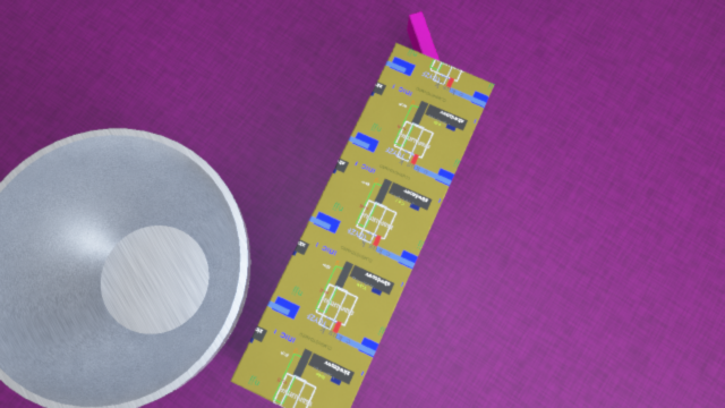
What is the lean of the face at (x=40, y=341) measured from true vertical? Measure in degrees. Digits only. 24
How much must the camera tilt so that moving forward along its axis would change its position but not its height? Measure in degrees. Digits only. 78
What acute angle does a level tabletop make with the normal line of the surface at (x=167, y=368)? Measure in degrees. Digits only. 28
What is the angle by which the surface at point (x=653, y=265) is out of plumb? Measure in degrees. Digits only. 90
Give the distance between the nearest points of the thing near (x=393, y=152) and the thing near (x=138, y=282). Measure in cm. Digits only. 1.2
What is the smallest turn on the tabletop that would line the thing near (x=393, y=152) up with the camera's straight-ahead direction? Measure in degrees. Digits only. 26
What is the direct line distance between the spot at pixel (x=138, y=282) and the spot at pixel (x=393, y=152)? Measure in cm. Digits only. 21.6
